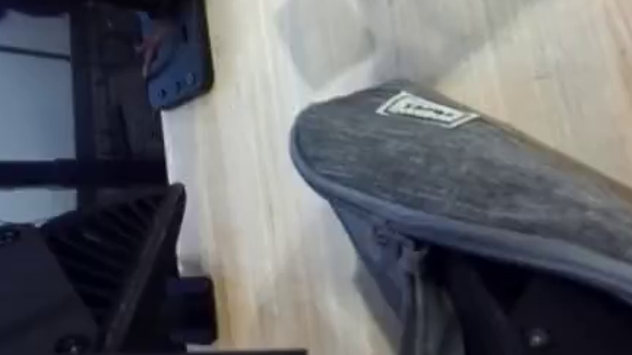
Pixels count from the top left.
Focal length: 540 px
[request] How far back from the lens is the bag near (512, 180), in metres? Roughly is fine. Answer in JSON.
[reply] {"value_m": 0.16}
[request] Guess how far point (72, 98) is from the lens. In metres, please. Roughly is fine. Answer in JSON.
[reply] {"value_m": 2.35}
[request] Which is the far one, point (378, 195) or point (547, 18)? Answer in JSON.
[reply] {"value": "point (547, 18)"}
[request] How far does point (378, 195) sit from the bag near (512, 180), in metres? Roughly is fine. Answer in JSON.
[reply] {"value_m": 0.04}
